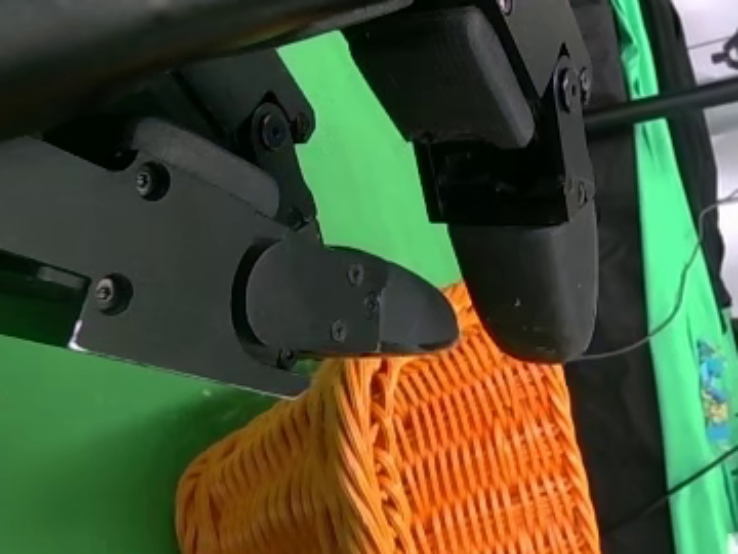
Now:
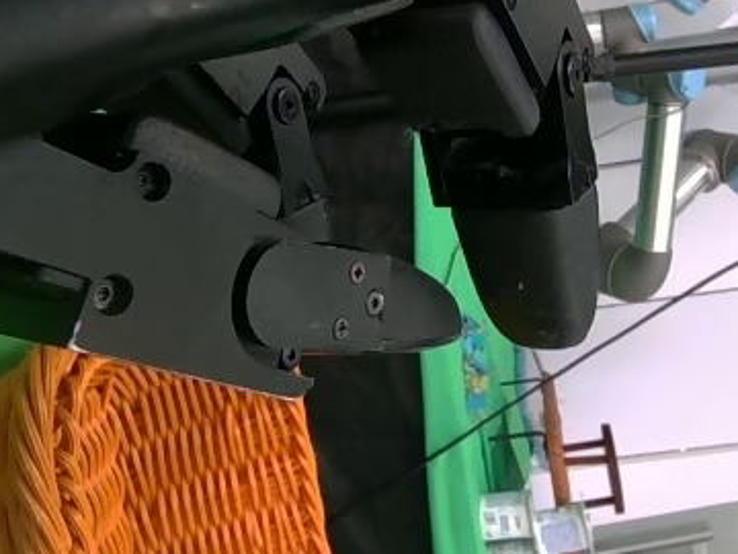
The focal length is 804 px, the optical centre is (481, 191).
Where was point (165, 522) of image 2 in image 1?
[440, 540]
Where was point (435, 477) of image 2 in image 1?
[679, 511]
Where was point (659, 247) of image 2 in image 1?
out of view
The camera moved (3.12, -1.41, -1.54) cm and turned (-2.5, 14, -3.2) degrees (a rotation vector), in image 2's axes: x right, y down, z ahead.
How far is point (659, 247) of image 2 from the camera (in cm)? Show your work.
Same point in image 1: out of view, so can't triangulate
Depth ≈ 150.3 cm
